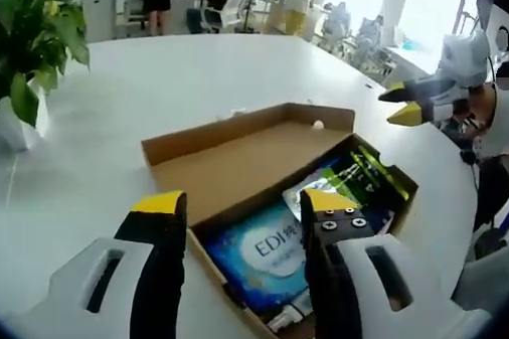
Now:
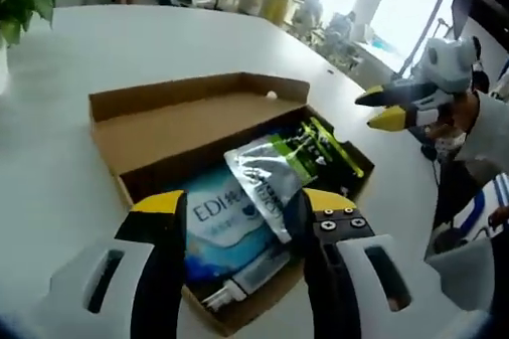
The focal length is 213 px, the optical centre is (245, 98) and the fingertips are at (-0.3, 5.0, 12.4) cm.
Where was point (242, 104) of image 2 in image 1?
[293, 138]
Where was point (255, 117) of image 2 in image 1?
[307, 153]
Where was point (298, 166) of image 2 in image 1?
[349, 196]
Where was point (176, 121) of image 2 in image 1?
[232, 160]
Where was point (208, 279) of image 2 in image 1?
[270, 306]
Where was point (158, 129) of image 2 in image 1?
[217, 172]
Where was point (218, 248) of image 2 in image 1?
[278, 278]
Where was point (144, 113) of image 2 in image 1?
[198, 153]
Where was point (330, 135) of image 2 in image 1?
[377, 161]
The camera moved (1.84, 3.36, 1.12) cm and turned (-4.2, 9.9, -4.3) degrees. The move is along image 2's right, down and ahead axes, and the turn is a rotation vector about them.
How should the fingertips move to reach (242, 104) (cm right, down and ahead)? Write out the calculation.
Same point in image 1: (293, 138)
Lens distortion: too large to triangulate
Depth: about 34.6 cm
Right of the camera: about -0.4 cm
Down from the camera: about 0.8 cm
Offset = (right, down, depth) - fingertips = (-0.4, 0.8, 34.6) - (-0.3, 5.0, 12.4) = (-0.1, -4.2, 22.2) cm
If I closed now, would that point be between the fingertips? no
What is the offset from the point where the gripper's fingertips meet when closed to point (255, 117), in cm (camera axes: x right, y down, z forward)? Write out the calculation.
Same point in image 1: (307, 153)
Lens distortion: too large to triangulate
Depth: about 28.0 cm
Right of the camera = (x - centre x) * depth / focal length = (255 - 245) * 28.0 / 213 = 1.3 cm
Down from the camera = (y - centre y) * depth / focal length = (117 - 98) * 28.0 / 213 = 2.5 cm
Offset = (right, down, depth) - fingertips = (1.3, 2.5, 28.0) - (-0.3, 5.0, 12.4) = (1.6, -2.5, 15.6) cm
If I closed now, would that point be between the fingertips? no
